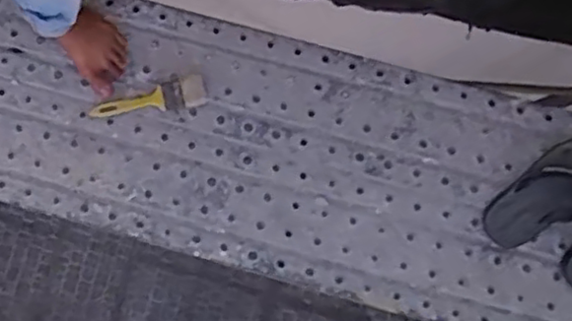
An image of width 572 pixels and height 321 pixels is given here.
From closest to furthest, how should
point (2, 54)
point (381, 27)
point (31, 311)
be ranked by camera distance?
1. point (2, 54)
2. point (381, 27)
3. point (31, 311)

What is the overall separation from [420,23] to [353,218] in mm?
714

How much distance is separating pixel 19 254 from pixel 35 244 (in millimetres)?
82

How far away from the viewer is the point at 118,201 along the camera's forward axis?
112.0cm

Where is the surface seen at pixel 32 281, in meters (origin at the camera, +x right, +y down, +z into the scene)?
(-1.052, 0.503, 2.666)

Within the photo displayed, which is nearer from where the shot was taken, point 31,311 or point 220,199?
point 220,199

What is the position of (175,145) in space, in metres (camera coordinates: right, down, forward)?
(-0.194, -0.026, 1.144)

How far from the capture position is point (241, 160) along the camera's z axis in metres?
1.16

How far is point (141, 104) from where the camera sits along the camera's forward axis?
114.7 centimetres

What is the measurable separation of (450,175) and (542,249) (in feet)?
0.62

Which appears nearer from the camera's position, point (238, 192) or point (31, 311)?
point (238, 192)

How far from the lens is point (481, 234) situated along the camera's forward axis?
1198 mm

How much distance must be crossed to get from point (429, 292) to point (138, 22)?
0.69 m

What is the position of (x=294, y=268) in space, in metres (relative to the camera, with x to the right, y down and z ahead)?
(0.010, 0.182, 1.154)

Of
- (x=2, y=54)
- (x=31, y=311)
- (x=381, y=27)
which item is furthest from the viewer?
(x=31, y=311)

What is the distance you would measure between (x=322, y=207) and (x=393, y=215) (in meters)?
0.12

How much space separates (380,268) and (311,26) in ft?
2.73

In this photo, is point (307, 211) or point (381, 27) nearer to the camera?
point (307, 211)

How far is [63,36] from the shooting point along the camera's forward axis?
109.2 cm

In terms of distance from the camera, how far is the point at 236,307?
274.3cm

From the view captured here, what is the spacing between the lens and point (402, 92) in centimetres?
121.4

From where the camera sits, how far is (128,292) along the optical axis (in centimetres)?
270.2

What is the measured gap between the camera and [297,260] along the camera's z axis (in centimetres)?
115.6
